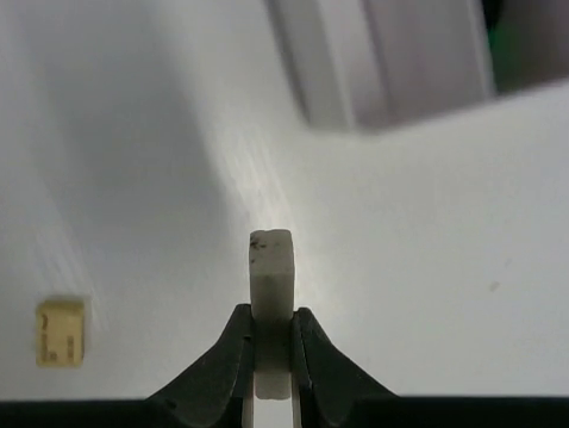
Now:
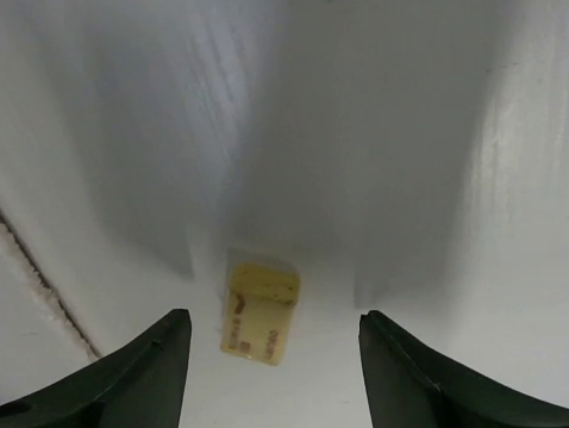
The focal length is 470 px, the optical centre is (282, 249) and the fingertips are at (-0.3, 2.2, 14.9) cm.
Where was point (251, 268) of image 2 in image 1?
[50, 300]
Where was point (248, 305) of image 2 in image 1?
[50, 320]
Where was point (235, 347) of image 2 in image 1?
[46, 359]
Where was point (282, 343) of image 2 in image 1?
[79, 346]
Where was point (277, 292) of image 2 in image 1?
[69, 307]
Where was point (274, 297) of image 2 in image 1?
[67, 309]
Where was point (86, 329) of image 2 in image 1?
out of view
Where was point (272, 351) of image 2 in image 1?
[72, 354]
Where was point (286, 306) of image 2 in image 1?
[75, 313]
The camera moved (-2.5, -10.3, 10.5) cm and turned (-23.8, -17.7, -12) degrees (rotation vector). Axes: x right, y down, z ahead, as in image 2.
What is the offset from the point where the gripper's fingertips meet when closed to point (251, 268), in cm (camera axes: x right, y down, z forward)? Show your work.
In image 1: (50, 300)
Lens distortion: small
With the camera's turn undone = (50, 300) rotated by (23.8, 17.7, 12) degrees = (219, 71)
Parallax in y = 71 − 268 = -197 px
Pixels from centre = 71 − 249 = -178 px
Depth = (focal length × move down − pixels from centre × move ahead) / parallax = (470 × (-10.3) − (-178) × 10.5) / (-197) = (-4841 − (-1869)) / (-197) = -2972 / (-197) = 15.1 cm
Right of the camera = (x − centre x) × depth / focal length = (251 − 282) × 15.1 / 470 = -1.0 cm
Down from the camera = (y − centre y) × depth / focal length = (268 − 249) × 15.1 / 470 = 0.6 cm
From the fingertips = (right, down, depth) − fingertips = (-1.0, 0.6, 15.1) − (-0.3, 2.2, 14.9) = (-0.7, -1.6, 0.2) cm
Would the fingertips close on that exact spot? maybe
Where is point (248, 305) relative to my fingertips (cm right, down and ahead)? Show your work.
In image 1: (50, 320)
Lens distortion: small
With the camera's turn undone = (50, 320) rotated by (23.8, 17.7, 12) degrees = (217, 91)
Parallax in y = 91 − 305 = -214 px
Pixels from centre = 91 − 249 = -158 px
Depth = (focal length × move down − pixels from centre × move ahead) / parallax = (470 × (-10.3) − (-158) × 10.5) / (-214) = (-4841 − (-1659)) / (-214) = -3182 / (-214) = 14.9 cm
Right of the camera = (x − centre x) × depth / focal length = (248 − 282) × 14.9 / 470 = -1.1 cm
Down from the camera = (y − centre y) × depth / focal length = (305 − 249) × 14.9 / 470 = 1.8 cm
From the fingertips = (right, down, depth) − fingertips = (-1.1, 1.8, 14.9) − (-0.3, 2.2, 14.9) = (-0.8, -0.4, 0.0) cm
Would the fingertips close on that exact spot? yes
